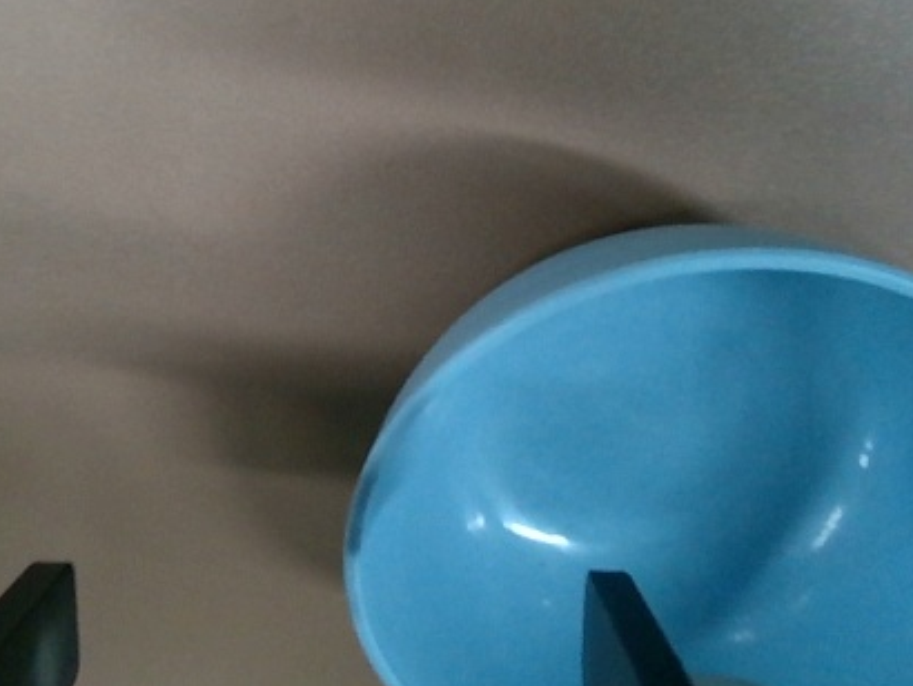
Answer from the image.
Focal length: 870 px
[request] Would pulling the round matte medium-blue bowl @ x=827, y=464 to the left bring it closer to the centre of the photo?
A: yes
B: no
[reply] A
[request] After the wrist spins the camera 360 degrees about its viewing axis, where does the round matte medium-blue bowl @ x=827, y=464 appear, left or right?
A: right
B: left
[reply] A
